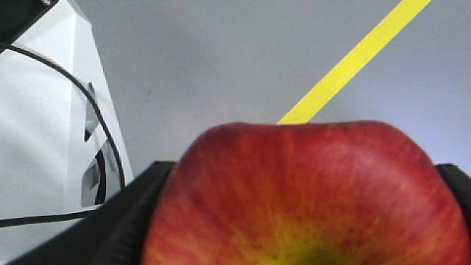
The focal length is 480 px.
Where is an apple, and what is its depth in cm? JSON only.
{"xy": [309, 225], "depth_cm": 9.2}
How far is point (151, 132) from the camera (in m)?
1.230
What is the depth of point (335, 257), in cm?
9.4
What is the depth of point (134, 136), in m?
1.233
